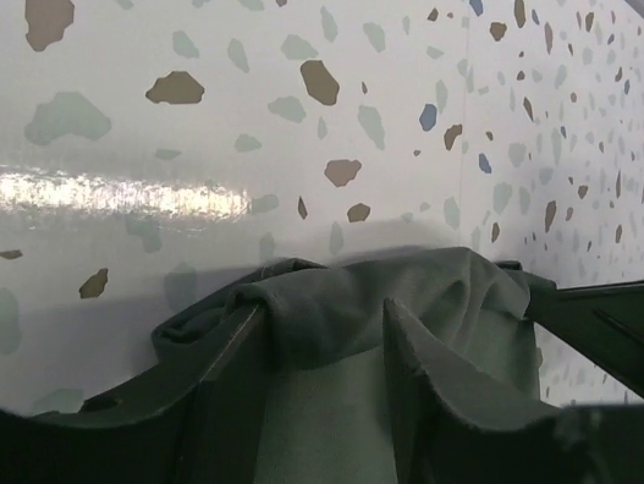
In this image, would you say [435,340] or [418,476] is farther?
[435,340]

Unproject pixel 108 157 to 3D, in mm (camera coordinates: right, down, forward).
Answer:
(-65, -26, 147)

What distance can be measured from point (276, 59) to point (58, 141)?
0.272 feet

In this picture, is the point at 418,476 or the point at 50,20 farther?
the point at 50,20

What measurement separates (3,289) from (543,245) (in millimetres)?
309

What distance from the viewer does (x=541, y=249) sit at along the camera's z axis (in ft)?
1.064

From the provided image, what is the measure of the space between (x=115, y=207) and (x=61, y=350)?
0.145ft

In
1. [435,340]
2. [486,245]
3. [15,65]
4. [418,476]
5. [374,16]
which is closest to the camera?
[418,476]

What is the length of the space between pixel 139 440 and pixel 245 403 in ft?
0.181

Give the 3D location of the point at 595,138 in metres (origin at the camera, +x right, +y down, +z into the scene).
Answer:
(0.226, -0.085, 0.374)

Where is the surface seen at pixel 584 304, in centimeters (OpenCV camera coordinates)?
(14.3, 3.4, 25.1)

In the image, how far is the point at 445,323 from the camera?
212mm

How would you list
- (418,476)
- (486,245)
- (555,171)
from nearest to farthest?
(418,476)
(486,245)
(555,171)

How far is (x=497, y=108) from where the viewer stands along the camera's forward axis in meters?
0.279

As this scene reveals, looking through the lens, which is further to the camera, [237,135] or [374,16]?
[374,16]

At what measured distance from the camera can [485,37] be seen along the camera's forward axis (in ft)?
0.877

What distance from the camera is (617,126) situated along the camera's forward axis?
0.402 metres

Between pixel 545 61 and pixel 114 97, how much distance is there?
0.936 feet

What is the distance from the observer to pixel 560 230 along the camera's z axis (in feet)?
1.118

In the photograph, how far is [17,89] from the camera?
0.433 ft

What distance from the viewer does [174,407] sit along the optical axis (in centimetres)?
7.0

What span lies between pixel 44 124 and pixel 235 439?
0.102 metres

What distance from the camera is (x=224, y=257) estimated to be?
0.174 m
